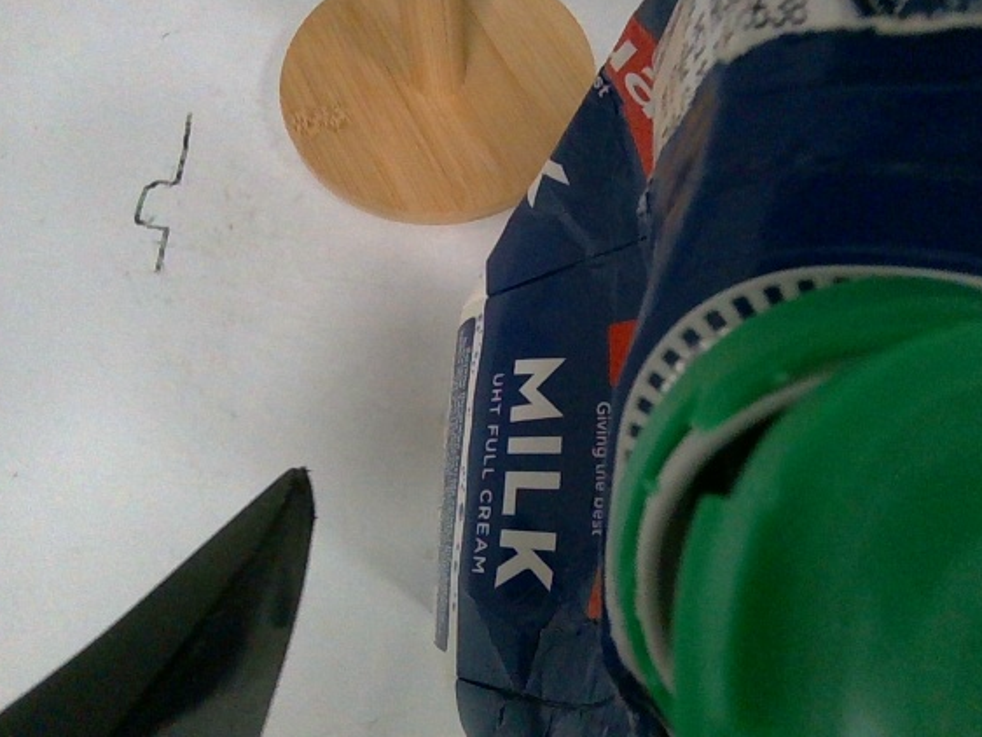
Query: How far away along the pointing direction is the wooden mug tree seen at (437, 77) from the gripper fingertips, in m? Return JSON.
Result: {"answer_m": 0.200}
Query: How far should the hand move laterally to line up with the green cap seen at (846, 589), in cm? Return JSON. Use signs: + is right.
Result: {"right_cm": 1.8}
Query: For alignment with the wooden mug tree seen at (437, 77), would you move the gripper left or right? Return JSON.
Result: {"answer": "left"}
